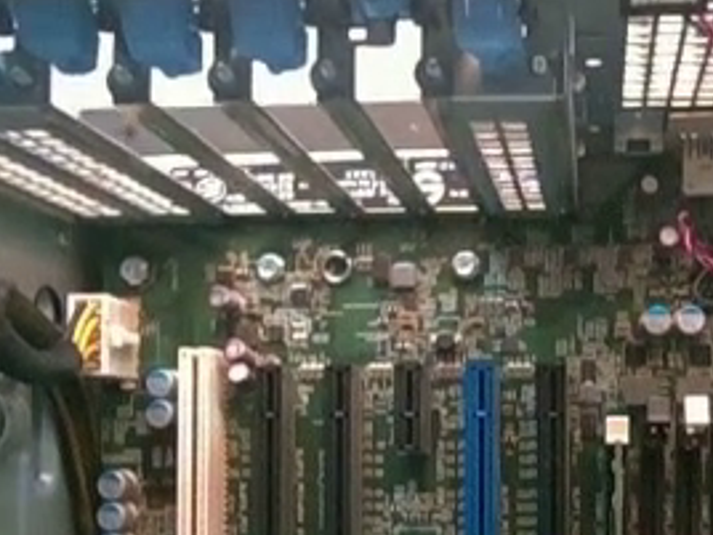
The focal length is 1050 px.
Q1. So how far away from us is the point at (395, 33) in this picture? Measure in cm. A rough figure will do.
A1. 21 centimetres.

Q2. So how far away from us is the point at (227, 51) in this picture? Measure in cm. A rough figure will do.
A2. 22 centimetres.

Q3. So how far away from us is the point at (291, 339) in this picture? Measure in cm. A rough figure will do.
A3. 32 centimetres.

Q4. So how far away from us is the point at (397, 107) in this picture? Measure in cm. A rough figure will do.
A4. 22 centimetres.

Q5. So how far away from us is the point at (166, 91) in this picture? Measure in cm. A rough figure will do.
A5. 22 centimetres.

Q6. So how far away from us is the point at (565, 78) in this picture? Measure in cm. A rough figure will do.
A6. 20 centimetres.

